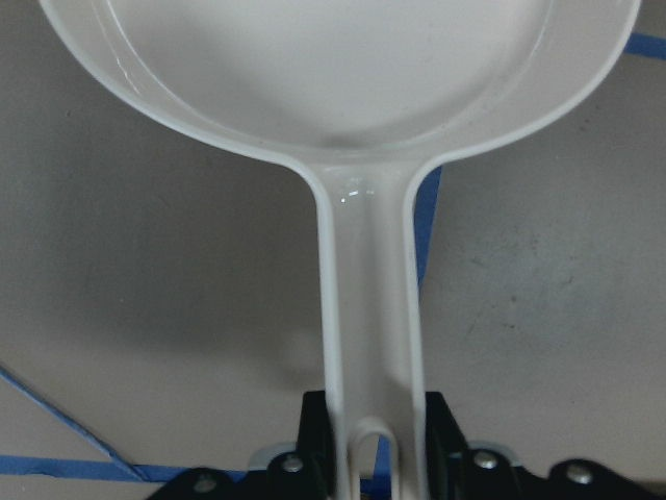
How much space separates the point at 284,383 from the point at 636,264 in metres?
0.191

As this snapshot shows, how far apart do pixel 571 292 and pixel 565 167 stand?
6.4 centimetres

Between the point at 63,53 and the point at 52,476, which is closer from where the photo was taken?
the point at 63,53

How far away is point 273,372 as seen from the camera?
0.236 metres

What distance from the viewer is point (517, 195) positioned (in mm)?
238

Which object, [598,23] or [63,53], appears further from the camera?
[63,53]

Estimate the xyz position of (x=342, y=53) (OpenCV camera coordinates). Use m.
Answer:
(0.003, -0.081, 0.198)

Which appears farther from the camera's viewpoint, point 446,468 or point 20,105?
point 20,105

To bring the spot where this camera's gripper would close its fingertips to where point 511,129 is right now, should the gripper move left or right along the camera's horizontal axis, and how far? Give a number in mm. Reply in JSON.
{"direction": "right", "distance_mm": 49}

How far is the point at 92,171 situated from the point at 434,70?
0.155m

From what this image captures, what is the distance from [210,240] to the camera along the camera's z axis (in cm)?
22.4

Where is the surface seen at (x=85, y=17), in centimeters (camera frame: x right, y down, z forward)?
(-8.3, -7.8, 15.9)

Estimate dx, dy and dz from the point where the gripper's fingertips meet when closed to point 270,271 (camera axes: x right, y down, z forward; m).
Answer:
(-0.044, -0.048, 0.069)

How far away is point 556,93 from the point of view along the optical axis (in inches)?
6.84

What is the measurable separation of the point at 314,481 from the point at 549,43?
0.178 metres

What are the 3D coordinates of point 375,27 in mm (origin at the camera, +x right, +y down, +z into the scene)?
(16, -92, 197)

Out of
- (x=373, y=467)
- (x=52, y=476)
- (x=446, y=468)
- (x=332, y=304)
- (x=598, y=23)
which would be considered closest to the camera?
(x=446, y=468)

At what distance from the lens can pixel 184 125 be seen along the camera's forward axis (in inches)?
6.15

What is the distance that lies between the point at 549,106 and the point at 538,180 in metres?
0.073

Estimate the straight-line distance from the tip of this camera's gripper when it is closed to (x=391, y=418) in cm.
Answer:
2.2

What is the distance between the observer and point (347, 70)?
0.199 meters

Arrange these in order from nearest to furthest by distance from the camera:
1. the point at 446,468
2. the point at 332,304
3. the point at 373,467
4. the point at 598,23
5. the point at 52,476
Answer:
the point at 446,468 → the point at 332,304 → the point at 598,23 → the point at 373,467 → the point at 52,476

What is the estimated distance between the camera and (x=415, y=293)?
146mm

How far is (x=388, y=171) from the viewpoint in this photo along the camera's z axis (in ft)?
0.499

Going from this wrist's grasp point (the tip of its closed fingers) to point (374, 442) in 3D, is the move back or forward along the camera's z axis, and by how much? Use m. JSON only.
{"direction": "forward", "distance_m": 0.027}

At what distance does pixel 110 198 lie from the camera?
217 mm

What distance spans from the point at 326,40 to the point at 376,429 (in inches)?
5.92
